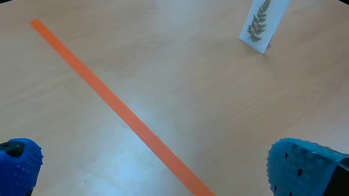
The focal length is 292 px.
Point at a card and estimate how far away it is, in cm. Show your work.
Position in the image: (266, 14)
Endpoints: (251, 5), (280, 20)
Size in pixels = √((280 - 251)² + (20 - 5)²) = 33 px
True size ≈ 5.5 cm
Depth = focal length × true size / size in pixels = 292 × 5.5 / 33 = 48.7 cm
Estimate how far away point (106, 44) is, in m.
0.501
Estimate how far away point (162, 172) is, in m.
0.352
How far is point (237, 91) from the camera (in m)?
0.443
